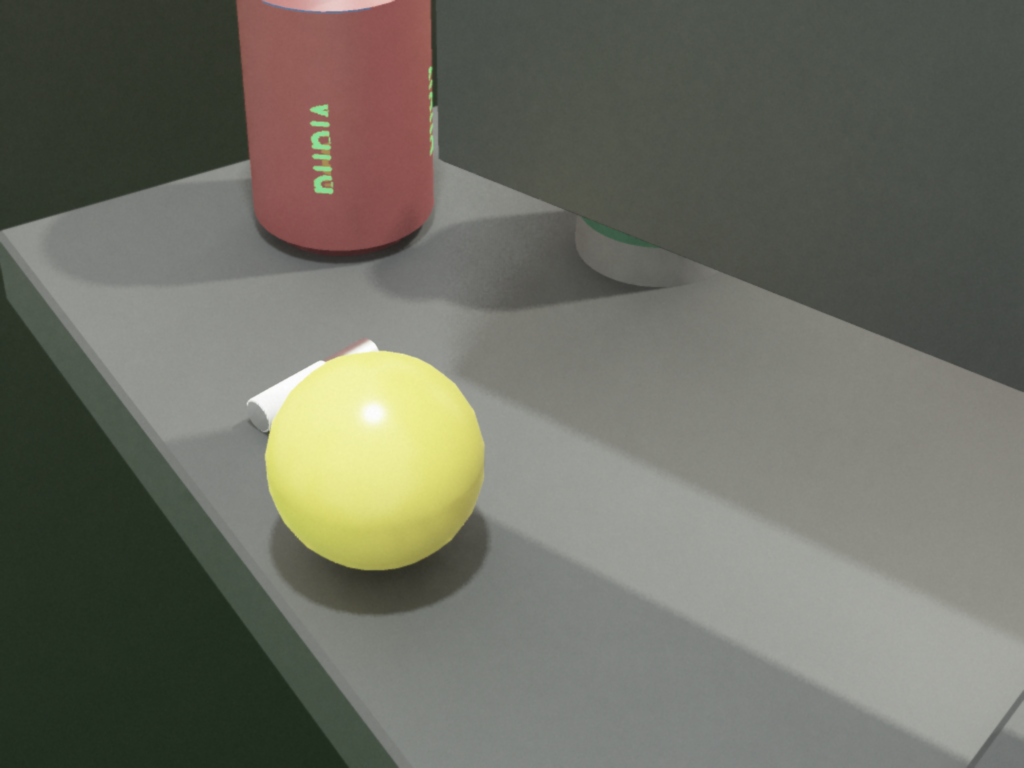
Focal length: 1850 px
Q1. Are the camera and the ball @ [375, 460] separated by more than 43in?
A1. No

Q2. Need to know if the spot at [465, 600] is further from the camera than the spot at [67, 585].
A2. No

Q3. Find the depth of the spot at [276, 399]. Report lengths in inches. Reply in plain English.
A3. Somewhere near 21.0in.

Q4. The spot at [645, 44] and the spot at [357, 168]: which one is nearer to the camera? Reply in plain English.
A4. That would be the spot at [645, 44].

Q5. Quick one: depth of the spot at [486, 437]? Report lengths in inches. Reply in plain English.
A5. 21.1in or so.

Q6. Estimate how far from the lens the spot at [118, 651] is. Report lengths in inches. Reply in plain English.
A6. That's 44.3in.

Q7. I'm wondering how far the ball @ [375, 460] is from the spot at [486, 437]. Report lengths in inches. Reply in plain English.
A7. ~3.4in

